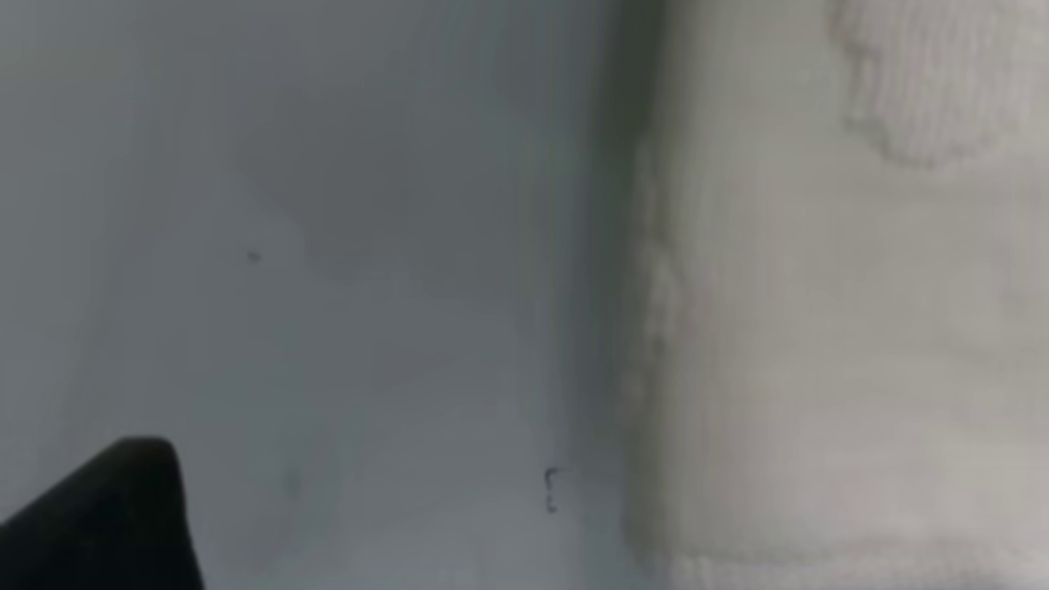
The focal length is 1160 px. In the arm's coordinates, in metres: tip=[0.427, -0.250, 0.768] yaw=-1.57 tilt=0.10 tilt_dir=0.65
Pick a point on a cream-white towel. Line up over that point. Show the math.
Cream-white towel: at (939, 240)
Where the gripper would land: (666, 323)
Error right in the image ≈ 0.036 m
Error up in the image ≈ 0.007 m
Image right, in the arm's axes = (cos(yaw), sin(yaw)) = (cos(-1.57), sin(-1.57)) = (0.001, -1.000)
Image up, in the arm's axes = (-sin(yaw), cos(yaw)) = (1.000, 0.001)
Move = error right · image right + error up · image up = 0.036 · (0.001, -1.000) + 0.007 · (1.000, 0.001) = (0.007, -0.036) m
Goal = tip + move = (0.427, -0.250) + (0.007, -0.036) = (0.434, -0.286) m
Distance to move = √(0.007² + (-0.036)²) = 0.037 m
Lined up before the move (within 0.02 m)? 0.037 ≥ 0.02, so no
